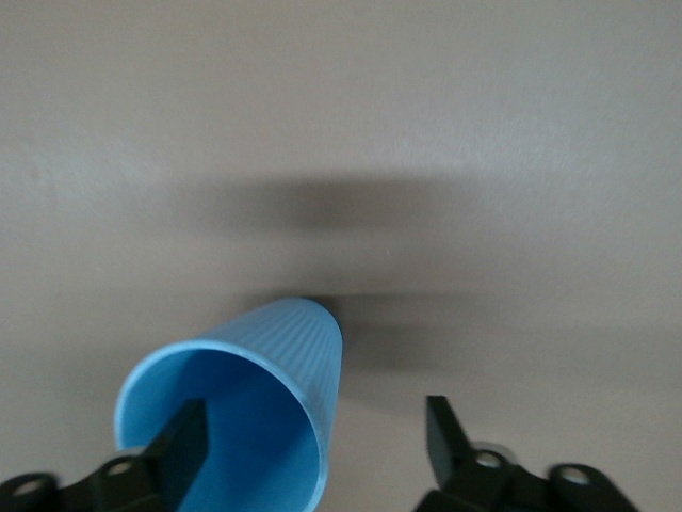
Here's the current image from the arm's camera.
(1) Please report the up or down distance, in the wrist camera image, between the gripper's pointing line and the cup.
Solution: 35mm down
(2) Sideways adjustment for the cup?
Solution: 21mm left
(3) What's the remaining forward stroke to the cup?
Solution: Around 28mm
